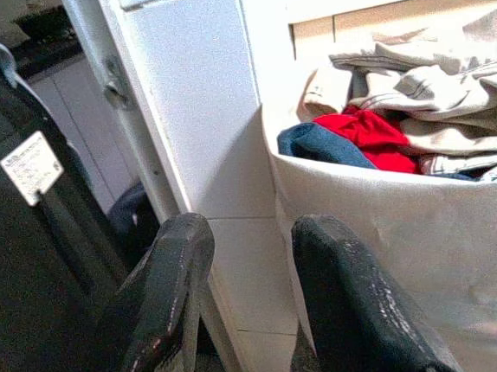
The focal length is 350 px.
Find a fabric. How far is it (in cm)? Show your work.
Pixel: (378, 137)
Opposite edges: (344, 114), (418, 168)
Apparent size = sqrt((418 - 344)^2 + (168 - 114)^2) = 92 px
Actual size: about 9.2 cm
Distance = focal length * actual size / apparent size = 350 * 9.2 / 92 = 35.0 cm
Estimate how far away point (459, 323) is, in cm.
22.5
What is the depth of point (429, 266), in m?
0.217
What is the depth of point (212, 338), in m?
0.709
